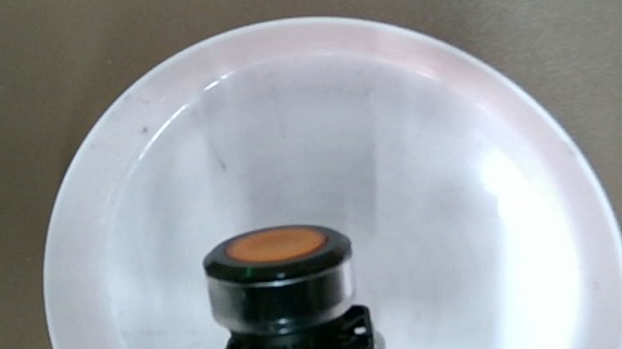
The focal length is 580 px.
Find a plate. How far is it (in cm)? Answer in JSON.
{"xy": [504, 236], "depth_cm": 18.2}
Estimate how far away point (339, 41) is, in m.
0.168
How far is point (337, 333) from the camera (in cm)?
13.9
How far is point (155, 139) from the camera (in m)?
0.186
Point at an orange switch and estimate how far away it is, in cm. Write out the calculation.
Pixel: (281, 313)
Endpoints: (209, 291), (351, 271)
Size in the image = √((351 − 209)² + (291 − 271)²) = 143 px
Actual size ≈ 3.3 cm
Distance from the camera = focal length × actual size ÷ size in the image = 580 × 3.3 ÷ 143 = 13.4 cm
